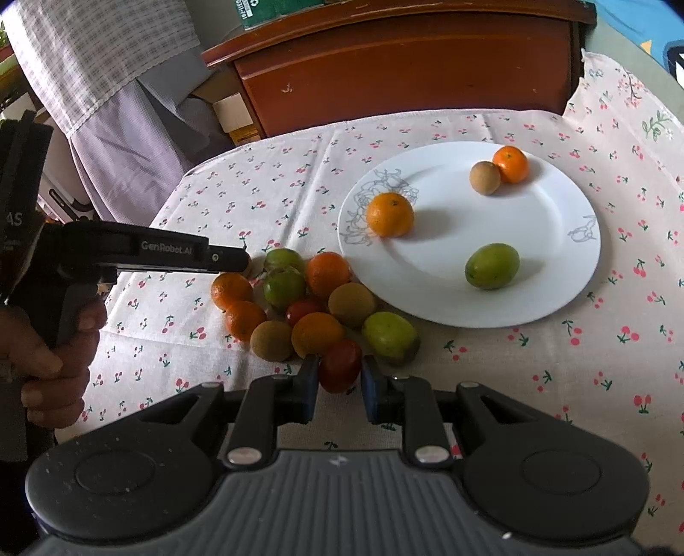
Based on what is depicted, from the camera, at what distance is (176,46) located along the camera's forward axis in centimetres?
45.2

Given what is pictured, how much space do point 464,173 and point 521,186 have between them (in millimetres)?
54

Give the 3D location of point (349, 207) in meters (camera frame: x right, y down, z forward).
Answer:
(0.010, -0.065, 0.255)

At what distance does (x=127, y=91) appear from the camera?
0.416 m

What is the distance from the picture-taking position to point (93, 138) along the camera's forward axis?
45.6 cm

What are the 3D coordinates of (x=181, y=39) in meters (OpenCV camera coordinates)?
(-0.329, -0.520, 0.454)

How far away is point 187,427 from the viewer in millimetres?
64

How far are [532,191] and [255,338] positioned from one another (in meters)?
0.245

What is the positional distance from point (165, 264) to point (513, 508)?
0.535ft

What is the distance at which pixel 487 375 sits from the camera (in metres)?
0.156

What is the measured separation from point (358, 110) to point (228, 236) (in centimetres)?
23.7

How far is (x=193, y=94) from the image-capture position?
50.9cm

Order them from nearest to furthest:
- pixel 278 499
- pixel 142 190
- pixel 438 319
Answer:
pixel 278 499, pixel 438 319, pixel 142 190

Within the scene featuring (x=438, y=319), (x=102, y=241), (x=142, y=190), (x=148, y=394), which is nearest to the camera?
(x=102, y=241)

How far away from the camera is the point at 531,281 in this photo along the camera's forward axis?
0.174 meters

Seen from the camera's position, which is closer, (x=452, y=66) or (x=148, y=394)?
(x=148, y=394)

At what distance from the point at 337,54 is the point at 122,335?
1.295ft

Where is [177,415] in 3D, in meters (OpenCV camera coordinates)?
(-0.044, 0.035, 0.075)

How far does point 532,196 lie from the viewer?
0.222m

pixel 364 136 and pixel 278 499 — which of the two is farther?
pixel 364 136

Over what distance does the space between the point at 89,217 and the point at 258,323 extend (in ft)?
2.648

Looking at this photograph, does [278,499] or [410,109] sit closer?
[278,499]

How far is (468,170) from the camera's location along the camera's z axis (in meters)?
0.261
